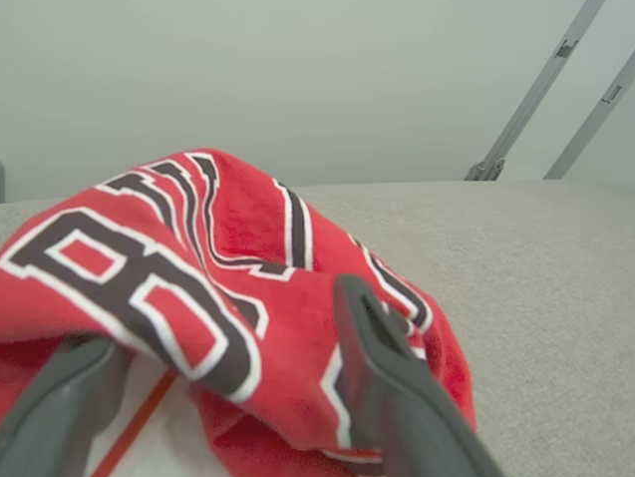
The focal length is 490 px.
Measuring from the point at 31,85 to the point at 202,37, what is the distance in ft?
0.692

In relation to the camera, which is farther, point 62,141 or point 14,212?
point 62,141

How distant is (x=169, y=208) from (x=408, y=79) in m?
0.813

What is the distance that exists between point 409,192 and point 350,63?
306 mm

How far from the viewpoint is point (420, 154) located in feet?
3.413

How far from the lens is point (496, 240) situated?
1.617 ft

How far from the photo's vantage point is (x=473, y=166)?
119.5cm

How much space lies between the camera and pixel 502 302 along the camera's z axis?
40.2 cm

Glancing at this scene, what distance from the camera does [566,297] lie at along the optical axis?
446 millimetres

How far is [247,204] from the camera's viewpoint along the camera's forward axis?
0.148m

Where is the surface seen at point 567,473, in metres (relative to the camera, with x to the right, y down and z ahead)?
(0.138, 0.131, 0.282)

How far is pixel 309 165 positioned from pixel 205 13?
34.1cm

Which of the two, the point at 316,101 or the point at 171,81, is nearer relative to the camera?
the point at 171,81

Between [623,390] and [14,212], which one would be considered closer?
[14,212]

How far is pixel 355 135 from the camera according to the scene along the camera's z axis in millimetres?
879

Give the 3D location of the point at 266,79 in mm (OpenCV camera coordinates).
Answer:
(-73, -224, 690)

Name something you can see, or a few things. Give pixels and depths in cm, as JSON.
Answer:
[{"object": "cloth", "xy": [206, 235], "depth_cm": 12.9}]

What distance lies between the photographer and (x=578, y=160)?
1.130 metres
